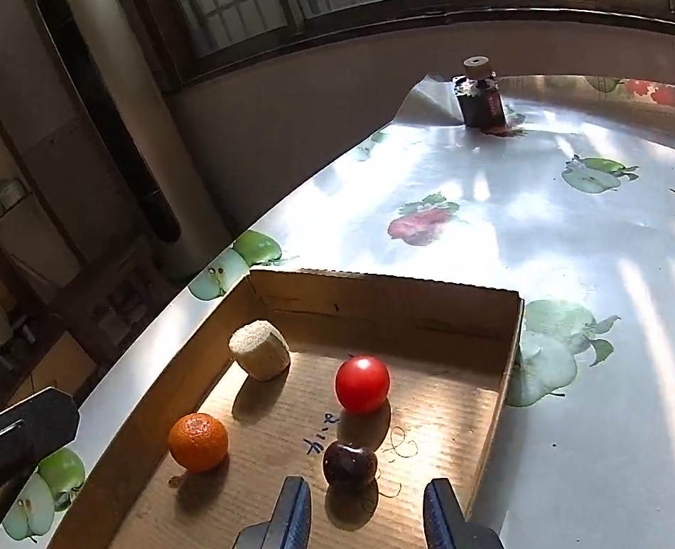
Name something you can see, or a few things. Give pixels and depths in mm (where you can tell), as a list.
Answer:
- shallow cardboard tray (501,376)
- small dark bottle (482,95): 501 mm
- dark plum (350,463): 188 mm
- red tomato (363,385): 219 mm

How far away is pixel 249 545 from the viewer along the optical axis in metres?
0.079

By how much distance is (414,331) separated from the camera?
10.61 inches

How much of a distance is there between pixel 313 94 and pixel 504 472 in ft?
4.858

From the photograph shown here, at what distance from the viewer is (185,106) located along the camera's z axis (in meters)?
1.796

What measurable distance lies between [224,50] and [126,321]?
4.034 feet

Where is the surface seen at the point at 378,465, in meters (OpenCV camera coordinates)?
(0.020, 0.095, 0.203)

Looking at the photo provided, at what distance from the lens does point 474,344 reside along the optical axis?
0.247 m

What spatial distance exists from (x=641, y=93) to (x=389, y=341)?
48.7 centimetres

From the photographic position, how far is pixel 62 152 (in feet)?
5.029

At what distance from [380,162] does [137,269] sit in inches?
46.39

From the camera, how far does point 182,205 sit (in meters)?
1.818

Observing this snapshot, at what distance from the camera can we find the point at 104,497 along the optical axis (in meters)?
0.214

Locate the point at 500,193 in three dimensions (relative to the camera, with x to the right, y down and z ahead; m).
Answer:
(0.149, -0.082, 0.386)

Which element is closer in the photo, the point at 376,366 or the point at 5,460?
the point at 5,460

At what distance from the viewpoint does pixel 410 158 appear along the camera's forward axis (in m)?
0.502

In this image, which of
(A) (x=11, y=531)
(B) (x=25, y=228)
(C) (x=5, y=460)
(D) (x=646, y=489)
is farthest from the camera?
(B) (x=25, y=228)

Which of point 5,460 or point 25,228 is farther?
point 25,228
